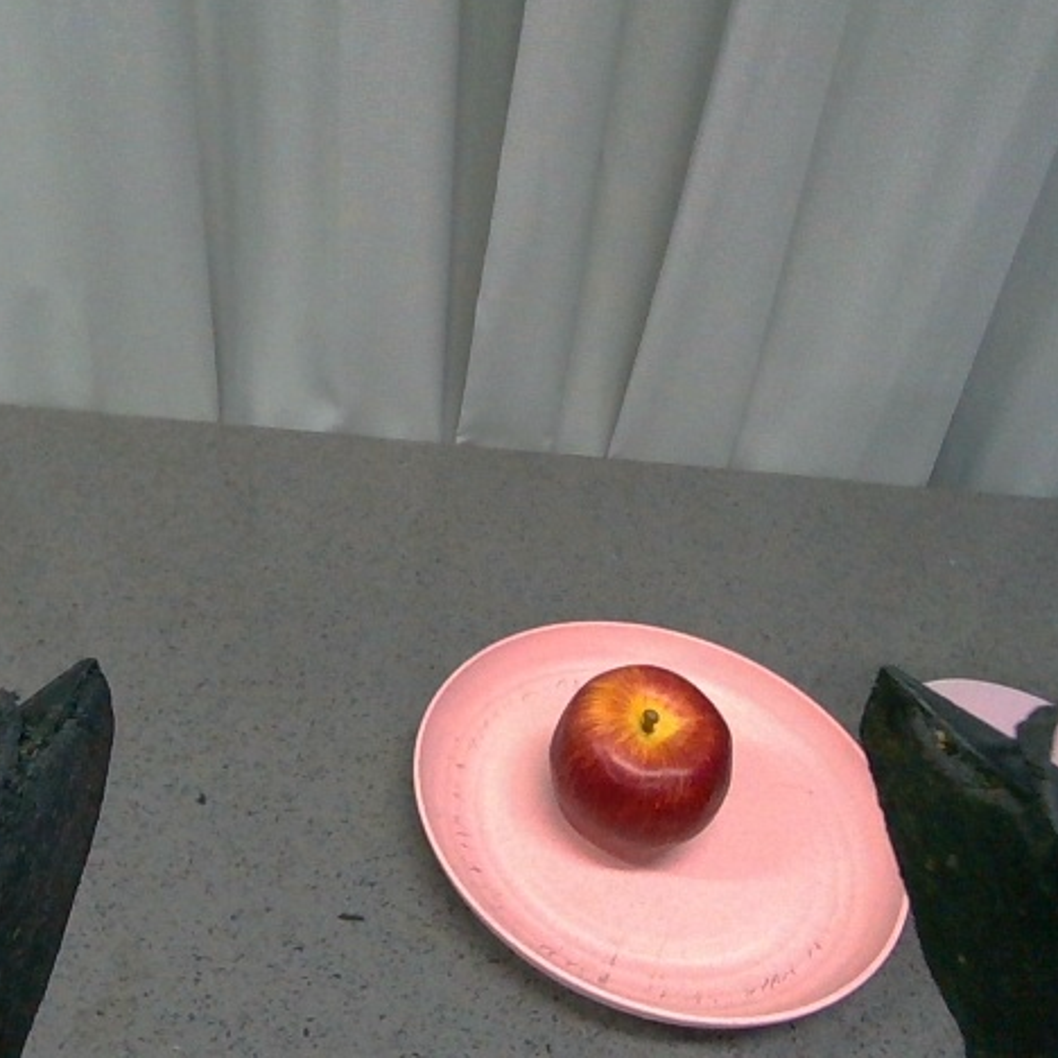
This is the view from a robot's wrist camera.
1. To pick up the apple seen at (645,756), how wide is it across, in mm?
75
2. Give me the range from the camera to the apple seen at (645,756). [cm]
37.9
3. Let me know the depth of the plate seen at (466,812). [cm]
42.4
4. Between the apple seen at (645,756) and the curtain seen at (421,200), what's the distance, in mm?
425
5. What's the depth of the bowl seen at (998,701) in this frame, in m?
0.465
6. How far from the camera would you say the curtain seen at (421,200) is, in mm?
635
